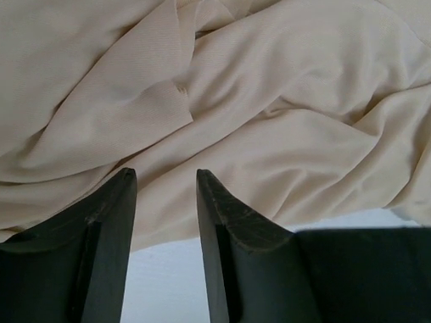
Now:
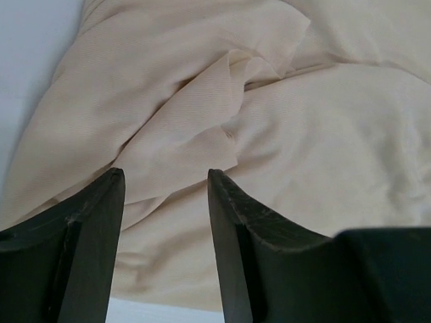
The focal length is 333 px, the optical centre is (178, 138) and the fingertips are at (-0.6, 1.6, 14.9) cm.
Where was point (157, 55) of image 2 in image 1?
out of view
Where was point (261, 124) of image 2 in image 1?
[216, 74]
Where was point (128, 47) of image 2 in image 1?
out of view
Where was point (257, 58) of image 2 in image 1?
out of view
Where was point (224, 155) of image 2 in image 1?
[177, 112]
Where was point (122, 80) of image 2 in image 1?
[49, 27]
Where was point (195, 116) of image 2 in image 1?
[140, 70]
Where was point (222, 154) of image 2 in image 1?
[175, 111]
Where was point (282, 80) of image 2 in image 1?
[238, 20]
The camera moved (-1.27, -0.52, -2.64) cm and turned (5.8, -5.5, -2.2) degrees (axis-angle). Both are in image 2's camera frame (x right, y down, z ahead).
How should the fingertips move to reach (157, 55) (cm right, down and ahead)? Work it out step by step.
In image 1: out of view, so can't triangulate
Estimated depth ≈ 20.1 cm
Right of the camera = (x − centre x) × depth ÷ focal length = (157 − 178) × 20.1 ÷ 333 = -1.3 cm
Down from the camera = (y − centre y) × depth ÷ focal length = (55 − 138) × 20.1 ÷ 333 = -5.0 cm
Offset = (right, down, depth) − fingertips = (-1.3, -5.0, 20.1) − (-0.6, 1.6, 14.9) = (-0.7, -6.6, 5.2) cm
Is that point where the fingertips would close? no
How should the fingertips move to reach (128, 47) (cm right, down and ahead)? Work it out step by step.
In image 1: out of view, so can't triangulate
Estimated depth ≈ 19.8 cm
Right of the camera = (x − centre x) × depth ÷ focal length = (128 − 178) × 19.8 ÷ 333 = -3.0 cm
Down from the camera = (y − centre y) × depth ÷ focal length = (47 − 138) × 19.8 ÷ 333 = -5.4 cm
Offset = (right, down, depth) − fingertips = (-3.0, -5.4, 19.8) − (-0.6, 1.6, 14.9) = (-2.4, -7.0, 4.9) cm
Is that point where the fingertips would close? no
